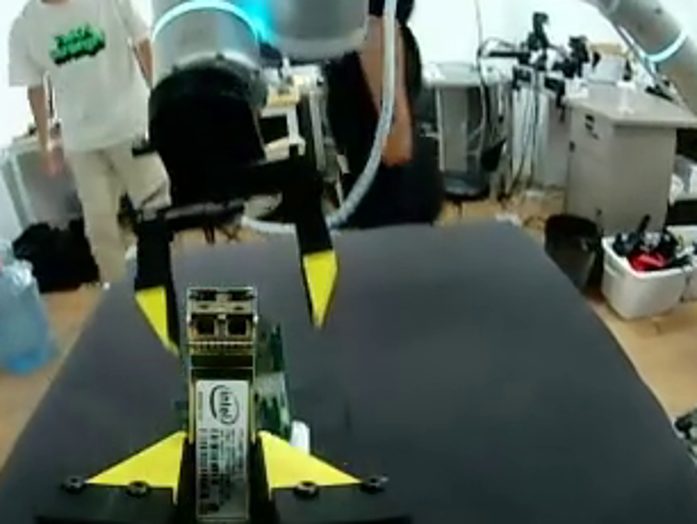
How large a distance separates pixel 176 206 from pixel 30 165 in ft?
9.85

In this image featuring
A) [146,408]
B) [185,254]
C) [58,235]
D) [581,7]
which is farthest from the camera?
[581,7]

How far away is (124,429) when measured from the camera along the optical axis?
0.43m

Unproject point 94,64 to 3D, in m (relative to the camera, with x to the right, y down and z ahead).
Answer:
(-0.836, -0.692, 1.375)

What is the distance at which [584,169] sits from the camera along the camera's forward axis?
1.98m

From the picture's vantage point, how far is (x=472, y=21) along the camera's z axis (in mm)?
2780

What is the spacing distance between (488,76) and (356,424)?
2.52 meters

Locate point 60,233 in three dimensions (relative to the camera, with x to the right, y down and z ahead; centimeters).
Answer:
(-162.7, -16.5, 237.4)

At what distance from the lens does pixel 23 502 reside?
1.079 feet

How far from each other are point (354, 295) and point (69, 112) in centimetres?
139.9

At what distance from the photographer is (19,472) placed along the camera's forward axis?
0.36 m

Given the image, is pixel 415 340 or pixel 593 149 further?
pixel 593 149

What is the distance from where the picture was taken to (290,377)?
51.1cm

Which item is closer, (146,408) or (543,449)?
(543,449)

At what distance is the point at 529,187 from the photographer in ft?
9.31

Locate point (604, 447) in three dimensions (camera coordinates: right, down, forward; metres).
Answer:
(0.259, 0.172, 0.392)

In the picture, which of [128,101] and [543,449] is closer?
[543,449]

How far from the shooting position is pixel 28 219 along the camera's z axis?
258.9 centimetres

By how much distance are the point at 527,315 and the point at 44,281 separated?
8.100 ft

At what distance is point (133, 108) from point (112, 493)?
1732mm

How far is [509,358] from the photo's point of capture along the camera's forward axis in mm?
518

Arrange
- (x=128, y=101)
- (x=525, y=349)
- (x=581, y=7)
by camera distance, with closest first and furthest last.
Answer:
(x=525, y=349) < (x=128, y=101) < (x=581, y=7)

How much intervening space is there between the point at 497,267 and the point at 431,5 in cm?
262.8
